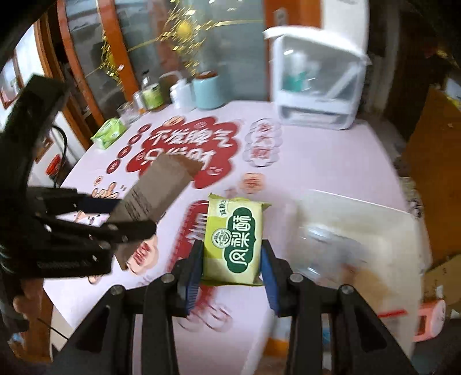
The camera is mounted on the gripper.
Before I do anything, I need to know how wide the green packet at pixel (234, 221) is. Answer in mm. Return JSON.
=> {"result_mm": 39}
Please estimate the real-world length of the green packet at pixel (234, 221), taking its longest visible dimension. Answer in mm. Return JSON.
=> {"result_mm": 62}
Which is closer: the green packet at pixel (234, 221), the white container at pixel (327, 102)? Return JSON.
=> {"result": "green packet"}
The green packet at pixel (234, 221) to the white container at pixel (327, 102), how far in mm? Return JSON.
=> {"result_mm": 458}
